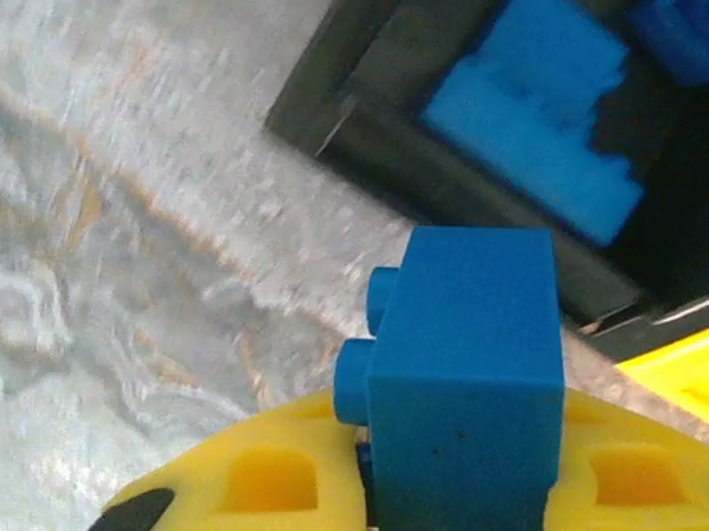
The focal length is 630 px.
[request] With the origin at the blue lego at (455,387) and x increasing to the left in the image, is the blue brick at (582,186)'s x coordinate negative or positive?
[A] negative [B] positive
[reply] A
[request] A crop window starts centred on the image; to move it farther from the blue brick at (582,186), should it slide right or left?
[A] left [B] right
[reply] A
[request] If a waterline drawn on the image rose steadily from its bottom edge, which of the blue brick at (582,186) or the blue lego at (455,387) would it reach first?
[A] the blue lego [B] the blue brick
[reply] A
